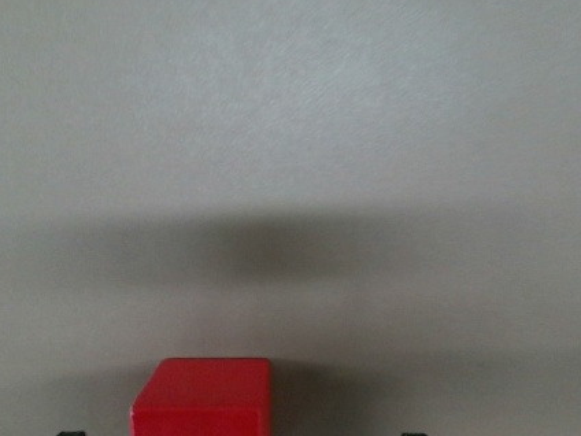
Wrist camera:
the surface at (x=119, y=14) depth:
217 millimeters
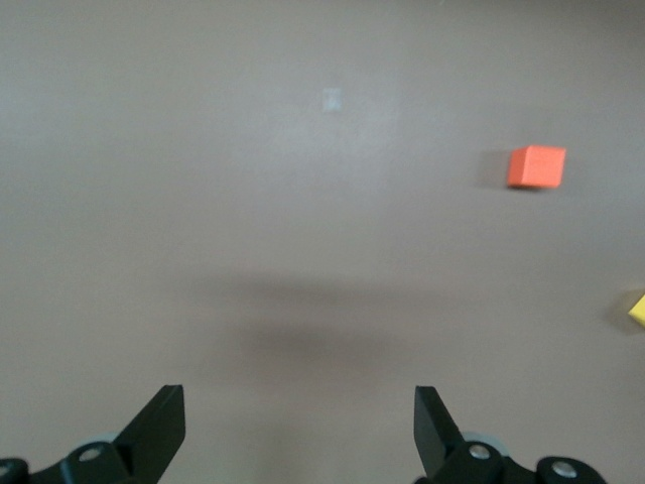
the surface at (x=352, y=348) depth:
593 millimeters
